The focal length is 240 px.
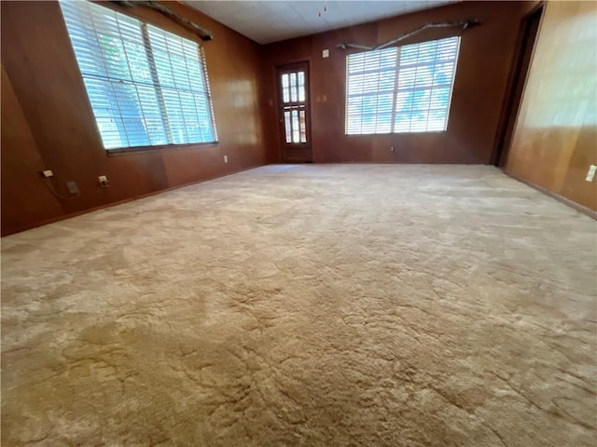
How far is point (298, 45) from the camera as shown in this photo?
5477 mm

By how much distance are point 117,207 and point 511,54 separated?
22.0ft

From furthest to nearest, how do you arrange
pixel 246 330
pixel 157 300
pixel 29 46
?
pixel 29 46 → pixel 157 300 → pixel 246 330

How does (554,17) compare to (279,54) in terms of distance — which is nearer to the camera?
(554,17)

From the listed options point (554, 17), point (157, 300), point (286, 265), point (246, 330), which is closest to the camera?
point (246, 330)

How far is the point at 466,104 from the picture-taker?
15.2 feet

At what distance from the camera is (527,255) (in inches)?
58.7

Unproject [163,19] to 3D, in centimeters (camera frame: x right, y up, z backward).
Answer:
(-197, 299, -352)

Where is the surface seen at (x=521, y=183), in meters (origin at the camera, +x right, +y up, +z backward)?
(3.05, 0.54, -3.29)

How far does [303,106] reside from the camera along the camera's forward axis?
5871mm

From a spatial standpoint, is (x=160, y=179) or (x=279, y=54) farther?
(x=279, y=54)

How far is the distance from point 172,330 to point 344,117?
5.64m

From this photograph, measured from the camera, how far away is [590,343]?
0.89 metres

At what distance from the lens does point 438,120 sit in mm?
4918

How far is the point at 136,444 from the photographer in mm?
645

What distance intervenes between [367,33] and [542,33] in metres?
2.83

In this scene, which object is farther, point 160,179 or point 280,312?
point 160,179

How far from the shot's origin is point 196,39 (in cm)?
408

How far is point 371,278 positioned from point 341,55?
5583 mm

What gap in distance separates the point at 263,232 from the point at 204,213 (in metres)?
0.93

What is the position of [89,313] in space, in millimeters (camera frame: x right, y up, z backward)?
(-1017, -437, -1170)

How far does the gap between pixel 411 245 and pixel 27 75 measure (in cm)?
383

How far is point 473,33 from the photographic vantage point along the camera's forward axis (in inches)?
170
